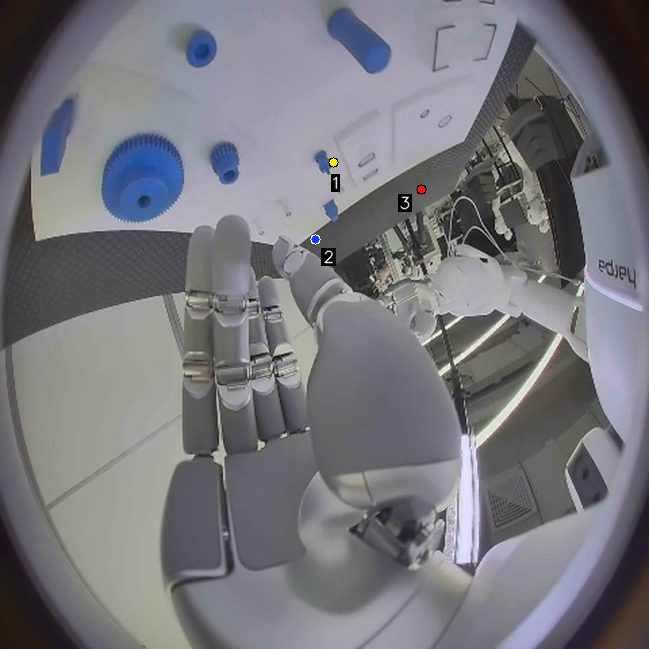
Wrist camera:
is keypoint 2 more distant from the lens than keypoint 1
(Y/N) Y
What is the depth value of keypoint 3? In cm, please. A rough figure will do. Looking through the camera, keypoint 3 is about 38 centimeters away.
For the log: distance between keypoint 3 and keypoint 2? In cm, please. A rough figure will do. Keypoint 3 and keypoint 2 sit about 30 centimeters from each other.
